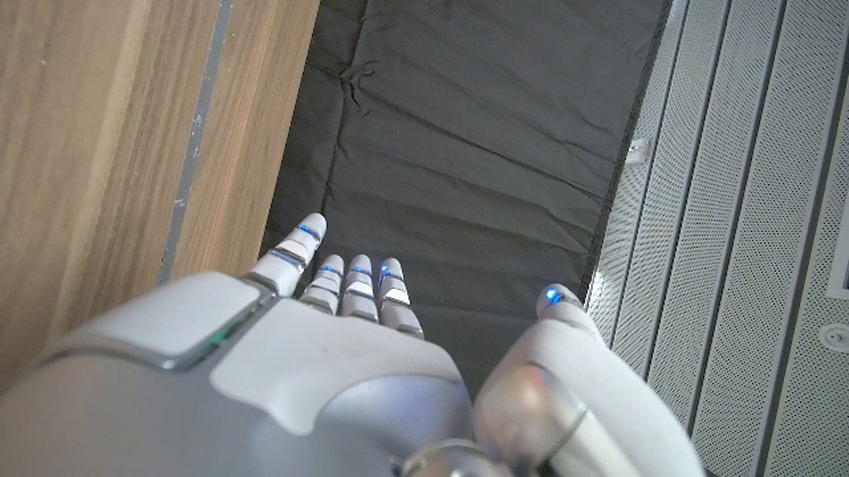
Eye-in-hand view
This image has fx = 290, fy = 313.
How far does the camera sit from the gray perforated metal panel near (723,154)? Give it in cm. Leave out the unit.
122.5

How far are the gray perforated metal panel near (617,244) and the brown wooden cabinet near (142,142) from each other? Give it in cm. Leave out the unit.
189.5

